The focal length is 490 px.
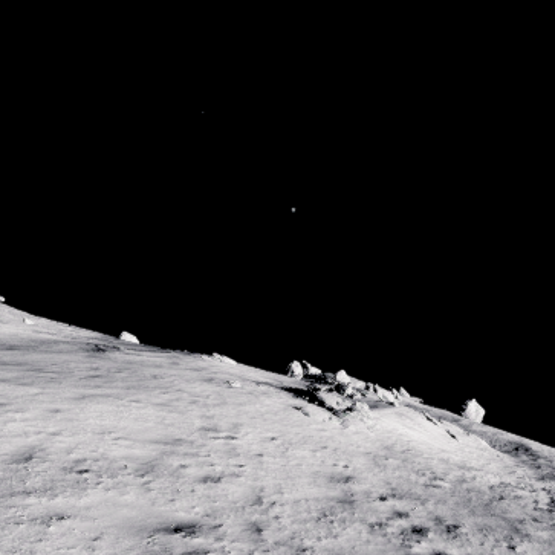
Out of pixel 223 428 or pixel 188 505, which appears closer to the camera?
pixel 188 505

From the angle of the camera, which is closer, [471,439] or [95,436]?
[95,436]

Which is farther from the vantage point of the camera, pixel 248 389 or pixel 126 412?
pixel 248 389

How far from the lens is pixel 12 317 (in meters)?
24.9

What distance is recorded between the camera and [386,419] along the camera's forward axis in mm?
19651

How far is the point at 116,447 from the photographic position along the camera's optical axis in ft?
32.0

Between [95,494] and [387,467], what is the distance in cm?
882

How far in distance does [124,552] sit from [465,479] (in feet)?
41.1

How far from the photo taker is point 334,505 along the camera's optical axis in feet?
31.4

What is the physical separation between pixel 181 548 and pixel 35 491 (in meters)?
2.42

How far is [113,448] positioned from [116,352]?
39.9ft

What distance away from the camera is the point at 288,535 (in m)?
7.49

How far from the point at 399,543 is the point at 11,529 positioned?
611 centimetres

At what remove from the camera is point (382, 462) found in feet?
45.4

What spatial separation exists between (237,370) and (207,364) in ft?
5.61

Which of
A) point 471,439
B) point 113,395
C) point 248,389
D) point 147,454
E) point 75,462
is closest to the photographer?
point 75,462

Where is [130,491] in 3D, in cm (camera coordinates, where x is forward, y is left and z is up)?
(788, 241, -359)

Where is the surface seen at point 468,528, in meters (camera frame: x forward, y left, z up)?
(10.00, -4.09, -5.43)

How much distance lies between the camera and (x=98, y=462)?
28.9 feet

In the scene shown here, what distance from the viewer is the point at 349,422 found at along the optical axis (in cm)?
1670

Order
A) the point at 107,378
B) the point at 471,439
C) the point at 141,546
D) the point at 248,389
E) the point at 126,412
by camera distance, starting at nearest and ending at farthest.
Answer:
the point at 141,546
the point at 126,412
the point at 107,378
the point at 248,389
the point at 471,439

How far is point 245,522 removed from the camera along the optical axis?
25.2 feet

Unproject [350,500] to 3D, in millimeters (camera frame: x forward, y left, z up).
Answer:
(10129, -1584, -4856)
